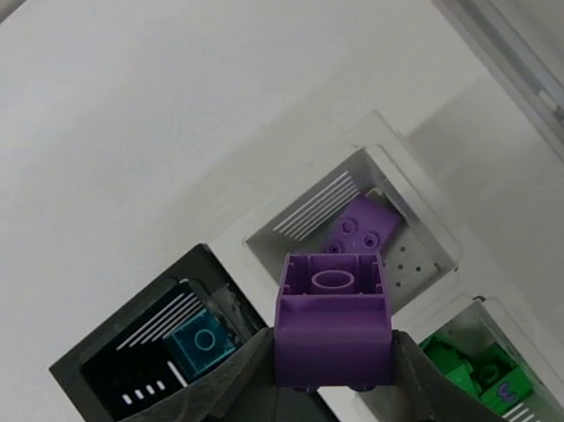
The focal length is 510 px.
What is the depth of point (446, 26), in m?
0.37
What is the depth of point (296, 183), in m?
0.25
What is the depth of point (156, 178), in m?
0.39
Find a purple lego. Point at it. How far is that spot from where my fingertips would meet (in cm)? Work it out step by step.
Where the fingertips would meet: at (333, 343), depth ≈ 14.9 cm
Purple lego: at (332, 326), depth ≈ 14.0 cm
Ahead = object depth - fingertip depth = 14.0 - 14.9 = -0.9 cm
Right of the fingertips ≈ 0.0 cm
Down from the fingertips ≈ -0.6 cm
Total distance = √(ahead² + right² + down²) = √((-0.9)² + 0.0² + (-0.6)²) = 1.1 cm
